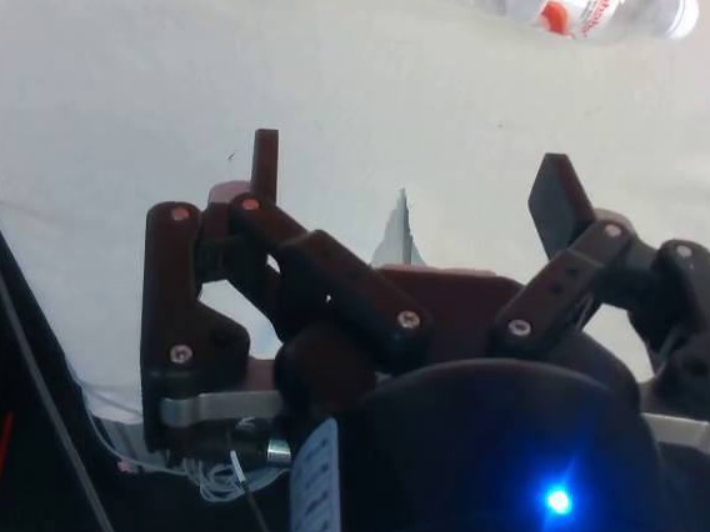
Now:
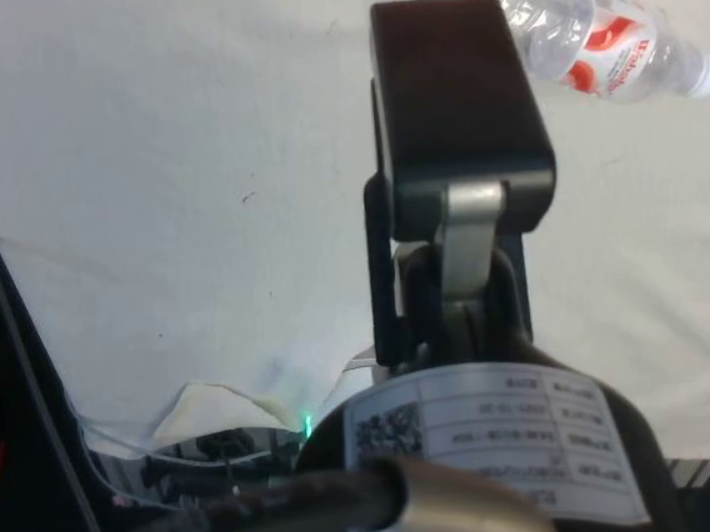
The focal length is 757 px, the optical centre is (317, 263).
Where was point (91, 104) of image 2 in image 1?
[73, 62]
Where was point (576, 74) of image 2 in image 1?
[550, 15]
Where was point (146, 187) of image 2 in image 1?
[132, 147]
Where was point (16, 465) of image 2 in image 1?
[25, 434]
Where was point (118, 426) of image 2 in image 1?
[119, 391]
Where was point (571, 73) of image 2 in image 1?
[544, 14]
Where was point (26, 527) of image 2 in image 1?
[35, 494]
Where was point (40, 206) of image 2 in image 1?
[29, 169]
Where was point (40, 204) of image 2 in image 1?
[29, 166]
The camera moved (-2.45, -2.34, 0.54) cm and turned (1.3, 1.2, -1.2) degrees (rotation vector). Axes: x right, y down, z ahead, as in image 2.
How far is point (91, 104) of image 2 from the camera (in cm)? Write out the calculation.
Match in image 1: (73, 62)
Lens distortion: small
With the camera's turn undone = (73, 62) rotated by (-1.3, -1.2, 1.2) degrees = (61, 74)
Shift in x = 61 − 91 = -30 px
Pixels from centre = 61 − 317 = -256 px
Depth = (focal length × move right − pixels from centre × move ahead) ÷ shift = (757 × (-2.45) − (-256) × 0.54) ÷ (-30) = (-1854.65 − (-138.24)) ÷ (-30) = -1716.41 ÷ (-30) = 57.2 cm
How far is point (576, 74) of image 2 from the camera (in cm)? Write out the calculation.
Match in image 1: (550, 15)
Lens distortion: small
With the camera's turn undone = (550, 15) rotated by (-1.3, -1.2, 1.2) degrees = (536, 40)
Shift in x = 536 − 576 = -40 px
Pixels from centre = 536 − 317 = 219 px
Depth = (focal length × move right − pixels from centre × move ahead) ÷ shift = (757 × (-2.45) − 219 × 0.54) ÷ (-40) = (-1854.65 − 118.26) ÷ (-40) = -1972.91 ÷ (-40) = 49.3 cm
